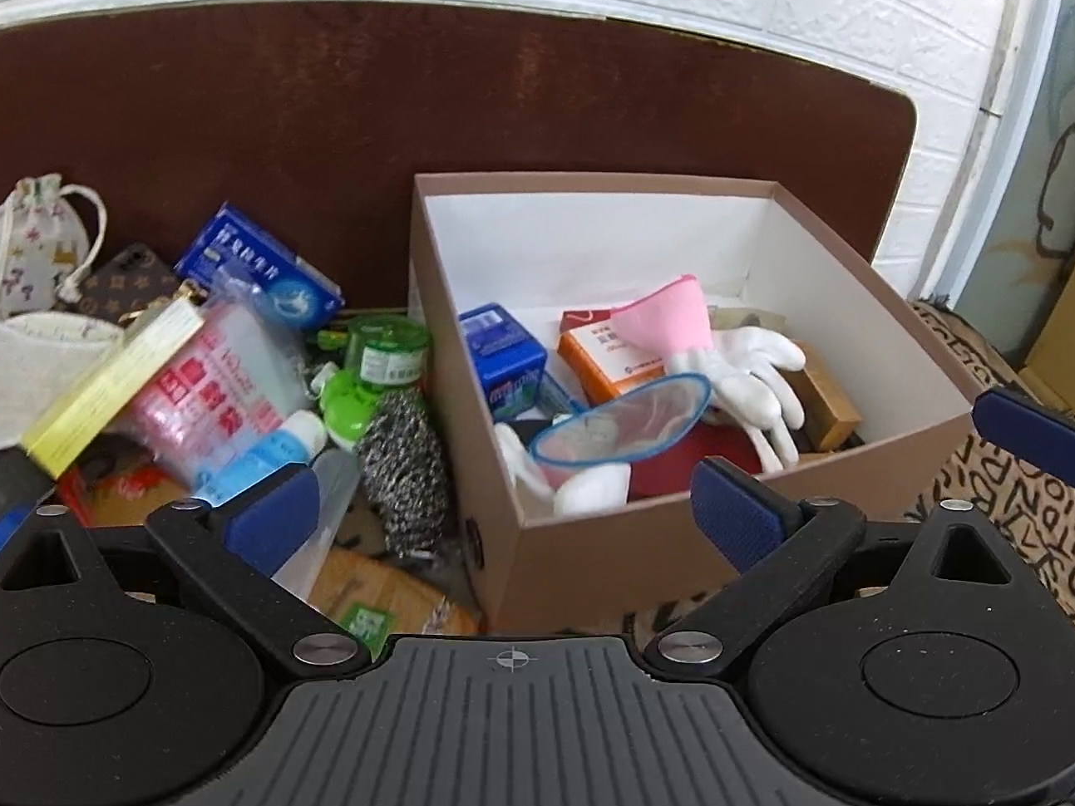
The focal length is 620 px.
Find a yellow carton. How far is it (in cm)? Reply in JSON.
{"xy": [113, 391], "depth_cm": 26.6}
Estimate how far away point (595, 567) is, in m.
0.245
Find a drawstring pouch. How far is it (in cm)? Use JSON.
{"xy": [26, 246], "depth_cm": 30.2}
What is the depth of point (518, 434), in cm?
36.8
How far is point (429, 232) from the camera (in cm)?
34.7
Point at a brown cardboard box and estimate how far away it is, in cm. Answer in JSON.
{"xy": [649, 553], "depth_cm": 24.8}
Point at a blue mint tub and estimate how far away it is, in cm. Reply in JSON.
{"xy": [504, 350], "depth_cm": 37.7}
